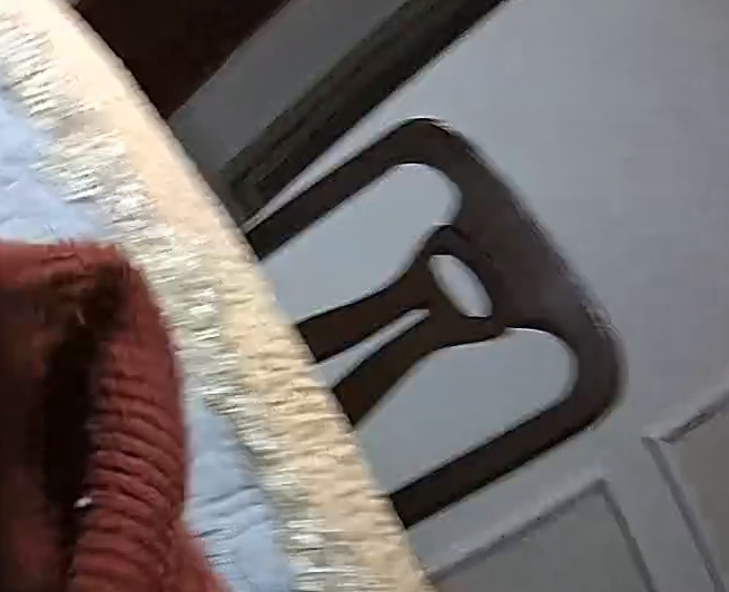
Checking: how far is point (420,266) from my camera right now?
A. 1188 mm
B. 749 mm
B
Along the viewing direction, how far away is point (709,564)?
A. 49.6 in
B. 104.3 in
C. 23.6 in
A
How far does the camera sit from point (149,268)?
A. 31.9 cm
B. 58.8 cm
A
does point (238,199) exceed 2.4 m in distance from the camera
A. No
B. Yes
B
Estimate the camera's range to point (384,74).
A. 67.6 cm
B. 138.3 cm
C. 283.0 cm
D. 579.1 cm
C
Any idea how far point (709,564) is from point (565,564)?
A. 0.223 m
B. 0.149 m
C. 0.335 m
C
